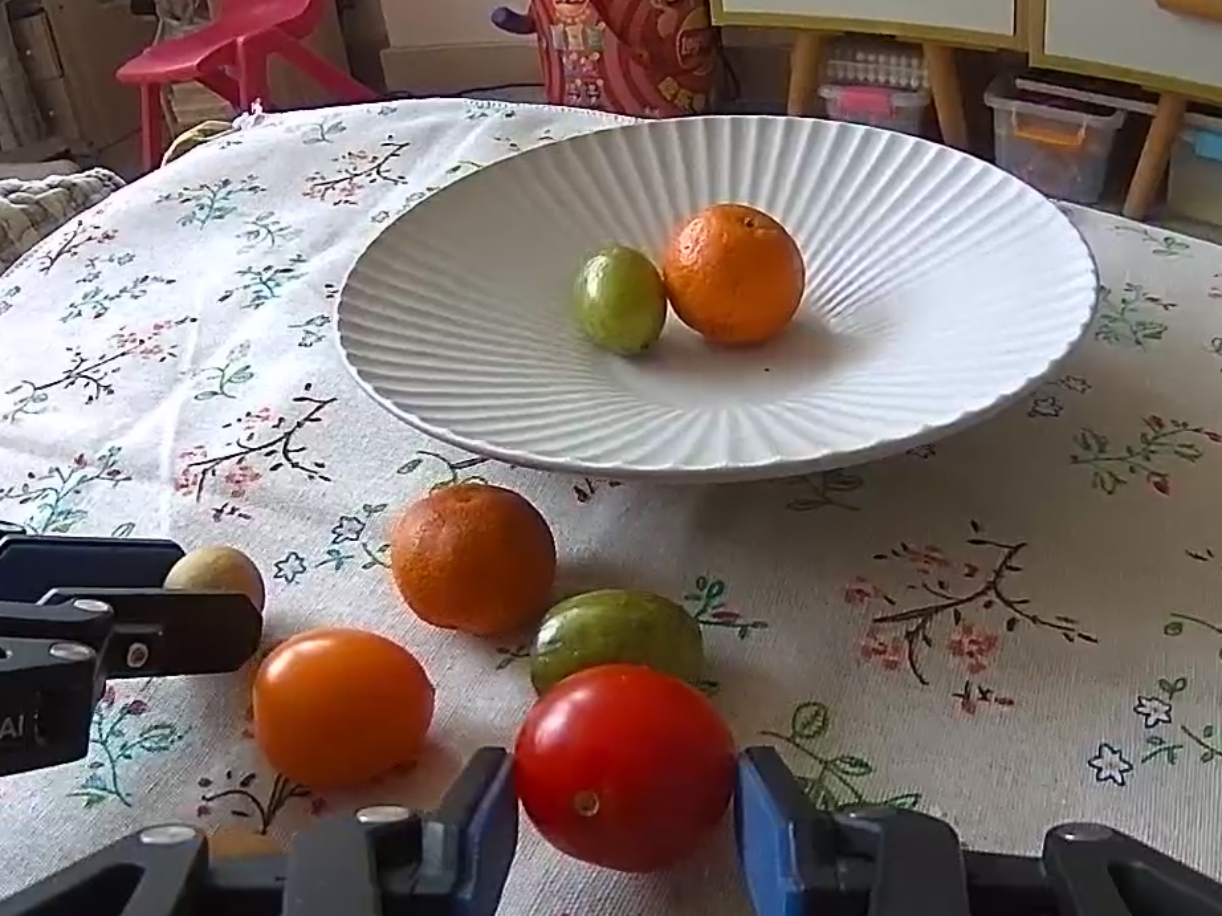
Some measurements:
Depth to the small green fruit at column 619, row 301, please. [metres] 0.281 m
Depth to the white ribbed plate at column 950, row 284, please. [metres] 0.274 m
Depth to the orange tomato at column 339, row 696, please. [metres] 0.185 m
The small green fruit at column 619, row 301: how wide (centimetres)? 2.7 cm
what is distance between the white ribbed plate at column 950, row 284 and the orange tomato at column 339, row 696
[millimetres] 205 mm
